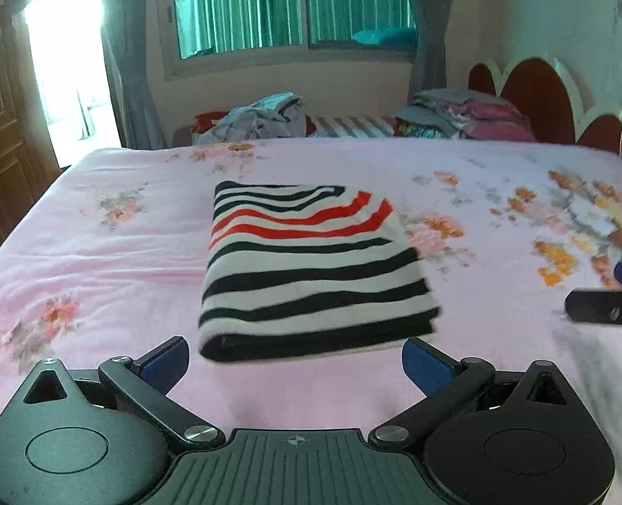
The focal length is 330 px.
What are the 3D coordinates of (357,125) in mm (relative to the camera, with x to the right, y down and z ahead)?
(274, -737, 1778)

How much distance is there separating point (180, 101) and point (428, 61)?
1.591m

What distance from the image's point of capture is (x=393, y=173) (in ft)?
1.915

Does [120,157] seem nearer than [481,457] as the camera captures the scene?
No

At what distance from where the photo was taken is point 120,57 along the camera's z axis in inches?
54.10

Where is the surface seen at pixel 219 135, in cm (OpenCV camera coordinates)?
(-38.7, -50.7, 130.1)

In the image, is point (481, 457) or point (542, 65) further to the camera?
point (542, 65)

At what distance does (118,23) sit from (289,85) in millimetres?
1129

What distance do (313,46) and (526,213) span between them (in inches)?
71.19

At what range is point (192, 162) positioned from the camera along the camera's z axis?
0.613m

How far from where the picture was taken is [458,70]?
1.824 metres

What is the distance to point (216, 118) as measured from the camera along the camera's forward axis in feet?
5.301

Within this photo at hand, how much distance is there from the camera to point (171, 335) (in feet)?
0.944

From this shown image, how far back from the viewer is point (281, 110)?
1513mm

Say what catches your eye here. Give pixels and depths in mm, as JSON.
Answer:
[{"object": "bed", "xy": [122, 257], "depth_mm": 375}]

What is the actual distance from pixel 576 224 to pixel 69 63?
4.142m

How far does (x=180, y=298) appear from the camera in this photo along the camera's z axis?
327 mm

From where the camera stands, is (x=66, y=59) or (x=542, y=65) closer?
(x=542, y=65)
